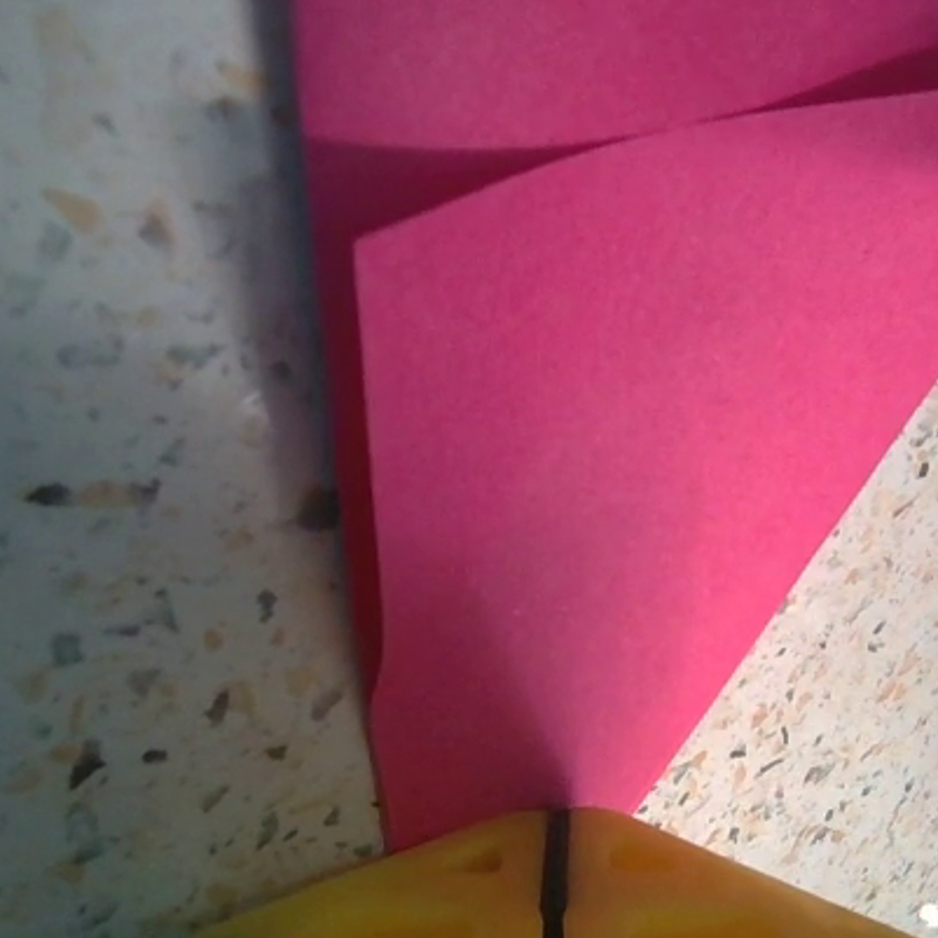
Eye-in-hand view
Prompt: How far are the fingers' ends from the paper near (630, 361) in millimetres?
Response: 51 mm

